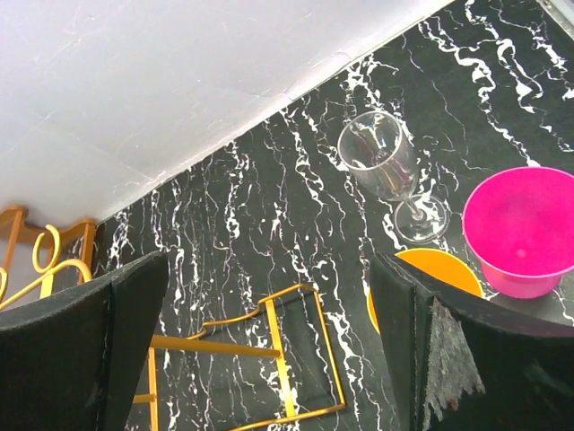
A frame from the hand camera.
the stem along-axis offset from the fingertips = 21.1 centimeters
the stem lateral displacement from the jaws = Right 18.0 centimeters
